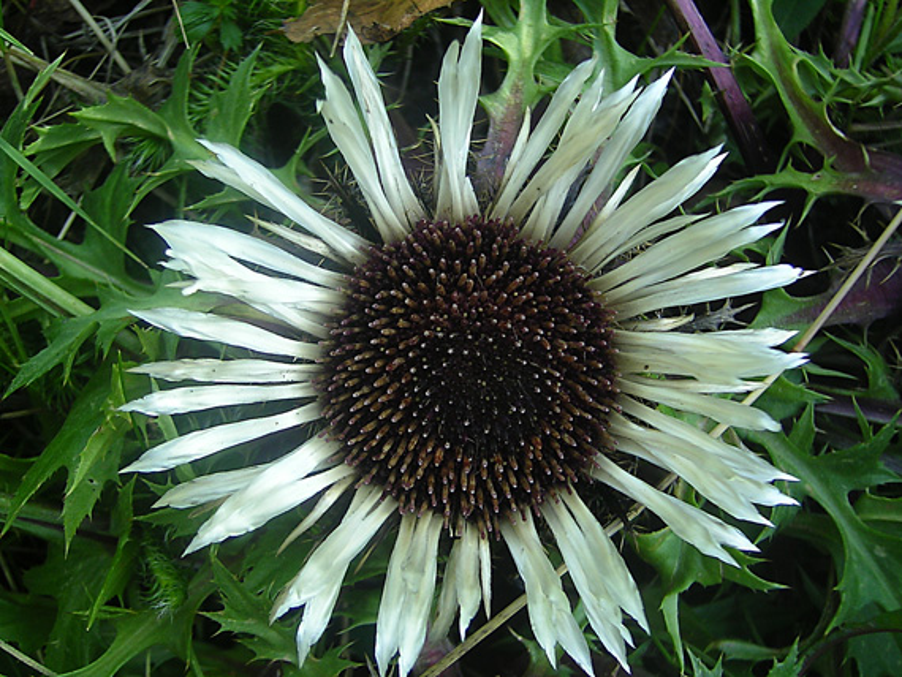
### What gripper opening do I need for the pointed white bract @ (458, 125)? Tell me briefly.
0.4 cm

### Give the true size of the pointed white bract @ (458, 125) along its longest axis. Tell me briefly.
2.7 cm.

### Would a ruler show the brown flower disc @ (469, 370) as wider than 3 cm?
yes

### What distance is there between the pointed white bract @ (458, 125) and the brown flower disc @ (469, 370)? Tell me briefly.
Around 3.2 cm.

